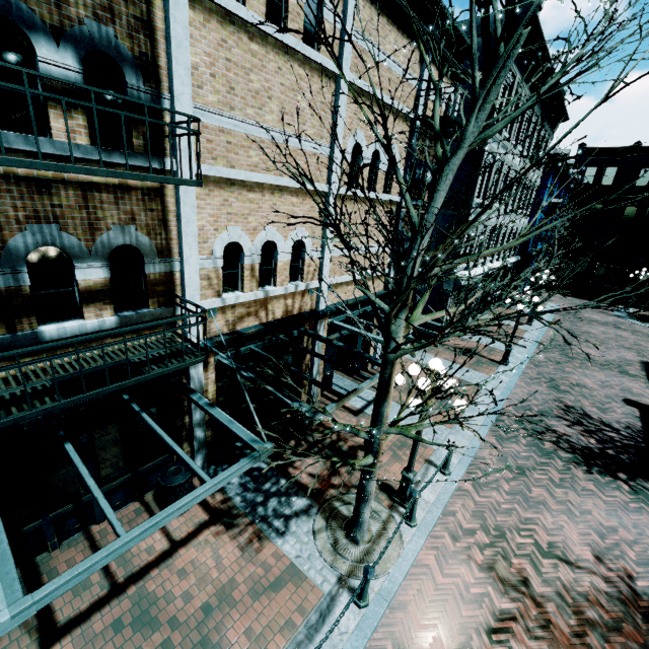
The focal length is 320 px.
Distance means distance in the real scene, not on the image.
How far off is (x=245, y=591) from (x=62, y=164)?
6737mm

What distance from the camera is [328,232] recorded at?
868cm

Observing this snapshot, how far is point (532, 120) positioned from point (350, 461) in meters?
21.2

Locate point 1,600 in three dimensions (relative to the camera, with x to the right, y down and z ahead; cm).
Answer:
(-277, 237, 278)

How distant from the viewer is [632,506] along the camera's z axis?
8266 millimetres

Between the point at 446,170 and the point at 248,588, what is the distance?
7.34 m

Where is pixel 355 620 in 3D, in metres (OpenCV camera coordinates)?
(0.51, 4.85, 5.32)

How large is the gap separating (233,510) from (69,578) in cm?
433

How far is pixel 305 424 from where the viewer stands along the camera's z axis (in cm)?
987

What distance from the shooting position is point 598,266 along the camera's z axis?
3978cm

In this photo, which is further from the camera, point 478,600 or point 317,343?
point 317,343

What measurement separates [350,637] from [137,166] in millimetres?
8035

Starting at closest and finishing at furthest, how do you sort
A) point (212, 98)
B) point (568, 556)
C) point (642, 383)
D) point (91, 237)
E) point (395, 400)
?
point (91, 237) < point (212, 98) < point (568, 556) < point (395, 400) < point (642, 383)

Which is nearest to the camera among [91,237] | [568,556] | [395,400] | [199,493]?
[199,493]

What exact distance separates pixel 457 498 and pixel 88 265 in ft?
29.8

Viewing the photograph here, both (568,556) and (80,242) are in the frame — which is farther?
(568,556)

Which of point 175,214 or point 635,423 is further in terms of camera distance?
point 635,423

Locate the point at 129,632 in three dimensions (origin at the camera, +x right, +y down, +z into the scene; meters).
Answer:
(-2.96, 4.67, 4.92)

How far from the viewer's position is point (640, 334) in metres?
22.5

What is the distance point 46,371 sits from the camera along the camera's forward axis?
16.0ft

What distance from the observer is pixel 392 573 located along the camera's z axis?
19.8 feet

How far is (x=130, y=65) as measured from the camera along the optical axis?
4.55 metres

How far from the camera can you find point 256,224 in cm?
701
